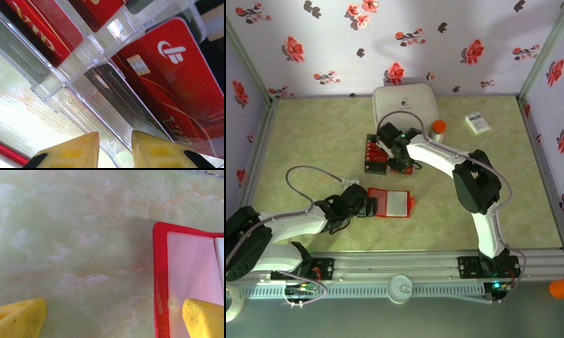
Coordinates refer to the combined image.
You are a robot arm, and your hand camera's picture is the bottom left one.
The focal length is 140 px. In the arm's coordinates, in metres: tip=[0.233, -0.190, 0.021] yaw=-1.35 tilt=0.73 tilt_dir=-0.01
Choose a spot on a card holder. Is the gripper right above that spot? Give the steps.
Card holder: pixel (192, 275)
Where the gripper would land: (110, 295)
Error right in the picture ≈ 0.076 m
Error up in the picture ≈ 0.017 m
Picture right, in the arm's axes = (cos(yaw), sin(yaw)) = (cos(-1.35), sin(-1.35)) = (0.219, -0.976)
Picture up, in the arm's axes = (-sin(yaw), cos(yaw)) = (0.976, 0.219)
Move = error right × picture right + error up × picture up = 0.076 × (0.219, -0.976) + 0.017 × (0.976, 0.219) = (0.033, -0.070) m
New position = tip + move = (0.233, -0.190) + (0.033, -0.070) = (0.266, -0.260) m
Length of the move = √(0.033² + (-0.070)²) = 0.077 m
Lined up (within 0.02 m)? 0.077 ≥ 0.02, so no
